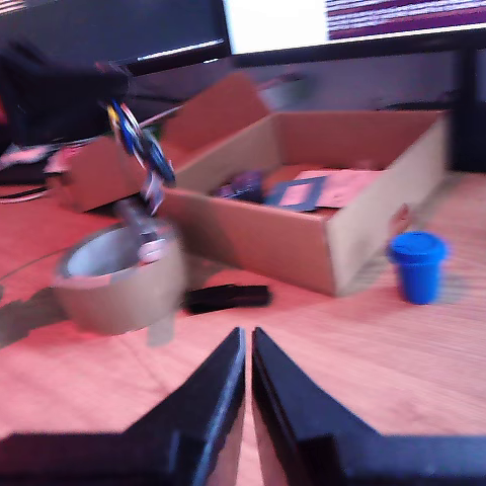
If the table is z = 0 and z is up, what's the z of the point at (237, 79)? It's 10.7 centimeters up.
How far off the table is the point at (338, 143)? Its height is 3.4 centimeters.
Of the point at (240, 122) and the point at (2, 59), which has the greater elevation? The point at (2, 59) is higher.
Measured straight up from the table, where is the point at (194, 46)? It's 14.2 centimeters up.
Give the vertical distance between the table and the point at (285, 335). Its height is 0.0 centimeters.
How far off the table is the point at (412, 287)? Its height is 1.6 centimeters.
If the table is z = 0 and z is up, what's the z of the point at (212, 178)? It's 3.7 centimeters up.
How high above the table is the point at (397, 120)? It's 6.2 centimeters up.
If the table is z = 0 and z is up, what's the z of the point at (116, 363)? It's 0.0 centimeters up.
